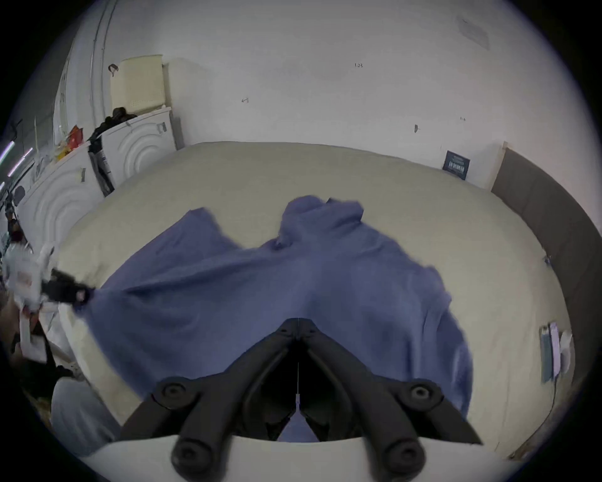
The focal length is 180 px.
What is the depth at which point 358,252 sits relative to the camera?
267 mm

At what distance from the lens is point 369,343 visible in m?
0.172

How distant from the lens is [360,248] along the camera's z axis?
0.274m

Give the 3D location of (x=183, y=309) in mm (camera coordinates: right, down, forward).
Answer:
(-150, 87, 185)

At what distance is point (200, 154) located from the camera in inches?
30.14

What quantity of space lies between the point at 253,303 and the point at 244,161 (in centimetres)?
58.4

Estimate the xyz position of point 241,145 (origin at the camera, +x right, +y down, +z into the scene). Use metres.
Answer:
(-0.325, -0.527, 0.852)

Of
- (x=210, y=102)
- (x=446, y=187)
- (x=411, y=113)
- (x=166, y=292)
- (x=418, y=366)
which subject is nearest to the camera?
(x=418, y=366)

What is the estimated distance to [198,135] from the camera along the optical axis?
95.8 cm

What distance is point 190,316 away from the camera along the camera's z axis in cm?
18.1

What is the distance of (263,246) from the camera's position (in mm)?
276

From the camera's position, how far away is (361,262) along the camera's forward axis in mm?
251

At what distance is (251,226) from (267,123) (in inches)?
32.52

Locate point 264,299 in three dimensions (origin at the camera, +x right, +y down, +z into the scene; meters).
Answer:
(-0.045, 0.071, 0.205)

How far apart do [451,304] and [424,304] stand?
2.55 inches

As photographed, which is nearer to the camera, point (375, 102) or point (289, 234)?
point (289, 234)

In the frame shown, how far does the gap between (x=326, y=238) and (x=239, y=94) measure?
1.021 metres

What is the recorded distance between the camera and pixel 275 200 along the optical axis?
387 millimetres

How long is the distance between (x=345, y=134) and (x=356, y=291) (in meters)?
0.860

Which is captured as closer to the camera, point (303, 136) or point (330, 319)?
point (330, 319)

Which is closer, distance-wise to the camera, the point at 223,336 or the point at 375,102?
the point at 223,336

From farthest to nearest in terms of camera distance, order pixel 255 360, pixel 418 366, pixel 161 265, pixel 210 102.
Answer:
pixel 210 102 → pixel 161 265 → pixel 418 366 → pixel 255 360

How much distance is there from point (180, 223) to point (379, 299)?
0.385 meters
